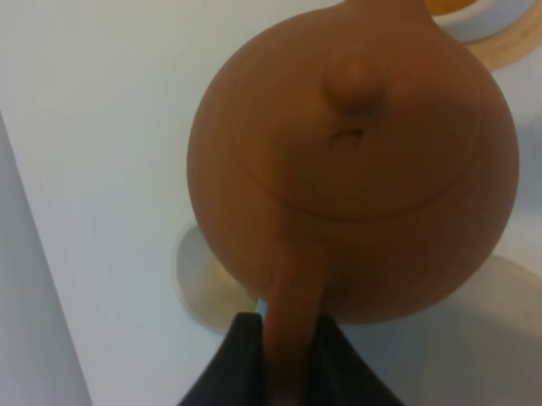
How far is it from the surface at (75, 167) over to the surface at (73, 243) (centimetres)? 5.4 cm
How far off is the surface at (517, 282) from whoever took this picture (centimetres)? 19.4 cm
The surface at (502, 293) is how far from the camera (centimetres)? 19.6 cm
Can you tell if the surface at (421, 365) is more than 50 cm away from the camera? no
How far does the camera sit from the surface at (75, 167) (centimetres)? 34.6 cm
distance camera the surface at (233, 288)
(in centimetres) 25.8 cm
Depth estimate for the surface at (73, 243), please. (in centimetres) 36.0 cm
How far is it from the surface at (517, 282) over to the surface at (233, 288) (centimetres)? 12.9 cm
